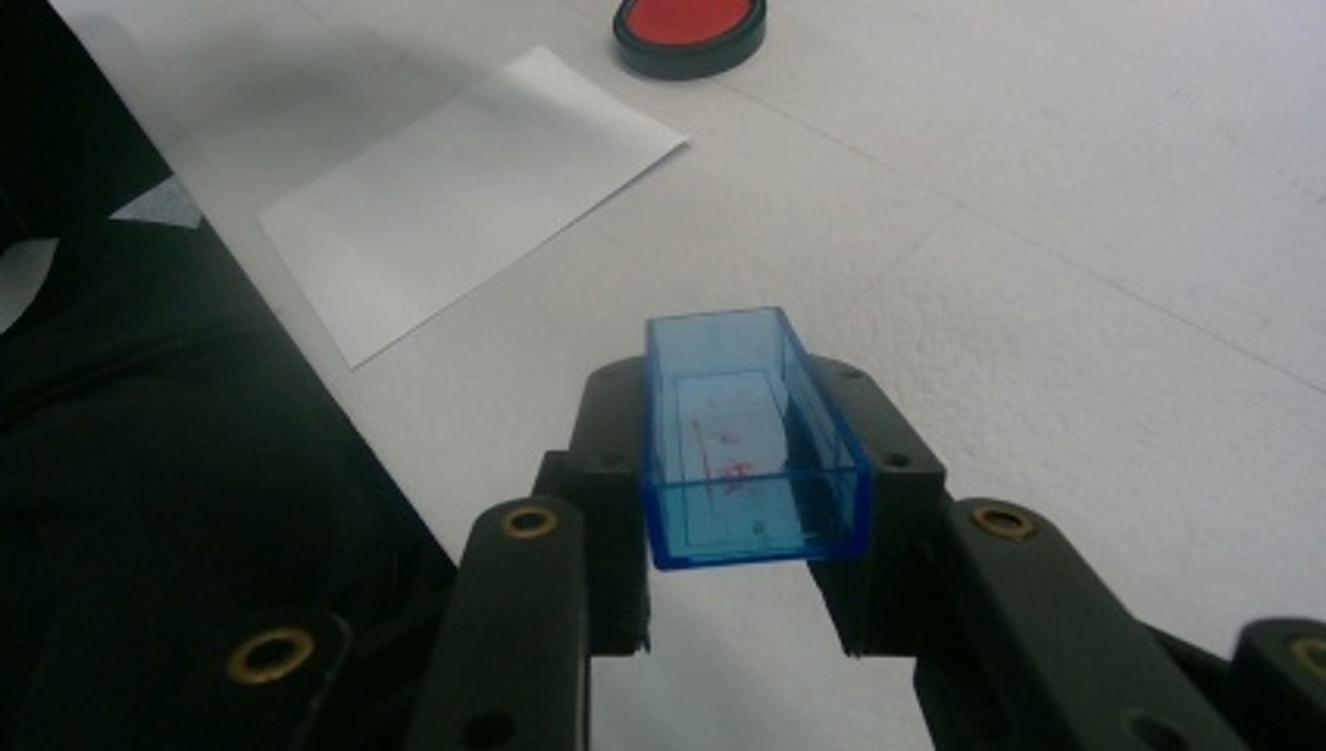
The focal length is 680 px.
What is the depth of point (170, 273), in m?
0.324
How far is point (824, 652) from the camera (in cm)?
16.4
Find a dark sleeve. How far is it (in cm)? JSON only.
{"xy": [142, 470], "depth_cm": 22.8}
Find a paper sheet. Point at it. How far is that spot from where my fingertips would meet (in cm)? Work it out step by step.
Where the fingertips would meet: pixel (715, 413), depth ≈ 11.2 cm
Paper sheet: pixel (470, 195), depth ≈ 27.4 cm
Forward = object depth - fingertip depth = 27.4 - 11.2 = 16.2 cm
Right of the fingertips ≈ -8.6 cm
Down from the fingertips ≈ -7.8 cm
Total distance = sqrt(forward^2 + right^2 + down^2) = sqrt(16.2^2 + (-8.6)^2 + (-7.8)^2) = 19.9 cm
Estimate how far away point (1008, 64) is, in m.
0.271
